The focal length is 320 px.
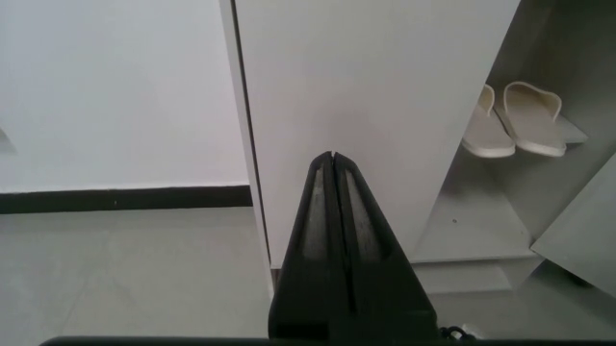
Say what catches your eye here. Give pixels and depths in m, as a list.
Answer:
- white slippers (516,114): 0.536 m

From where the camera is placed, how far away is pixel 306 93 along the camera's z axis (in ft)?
1.159

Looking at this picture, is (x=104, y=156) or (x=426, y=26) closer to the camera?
(x=426, y=26)

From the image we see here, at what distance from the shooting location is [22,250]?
2.665 feet

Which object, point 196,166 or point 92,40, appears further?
point 196,166

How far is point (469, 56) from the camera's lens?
33.7 cm

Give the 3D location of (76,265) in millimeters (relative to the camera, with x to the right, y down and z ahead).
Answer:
(-580, 222, 785)

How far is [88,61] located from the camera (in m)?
0.623

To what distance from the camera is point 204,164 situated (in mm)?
816

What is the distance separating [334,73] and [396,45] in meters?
0.069

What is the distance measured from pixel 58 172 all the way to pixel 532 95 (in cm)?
108.7

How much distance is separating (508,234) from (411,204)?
0.330 meters

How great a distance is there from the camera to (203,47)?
612 mm

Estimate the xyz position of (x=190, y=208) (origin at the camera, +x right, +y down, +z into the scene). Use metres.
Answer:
(-0.335, 0.087, 0.900)

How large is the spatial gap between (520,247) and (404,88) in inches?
20.08

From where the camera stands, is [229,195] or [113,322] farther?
[229,195]

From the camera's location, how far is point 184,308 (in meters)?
0.718

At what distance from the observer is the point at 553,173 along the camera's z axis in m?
0.600
